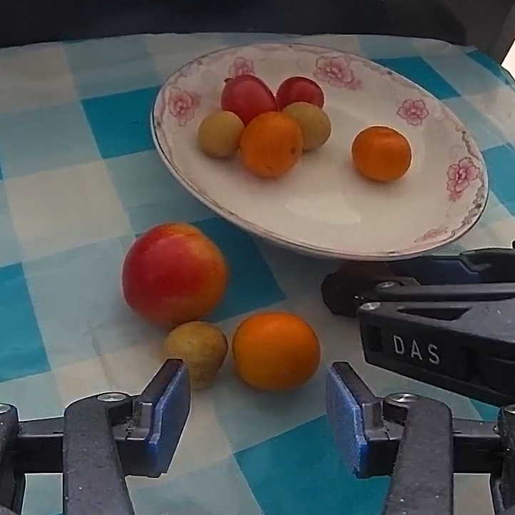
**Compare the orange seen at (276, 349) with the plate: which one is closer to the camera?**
The orange.

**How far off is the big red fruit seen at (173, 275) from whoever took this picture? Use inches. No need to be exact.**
Around 8 inches.

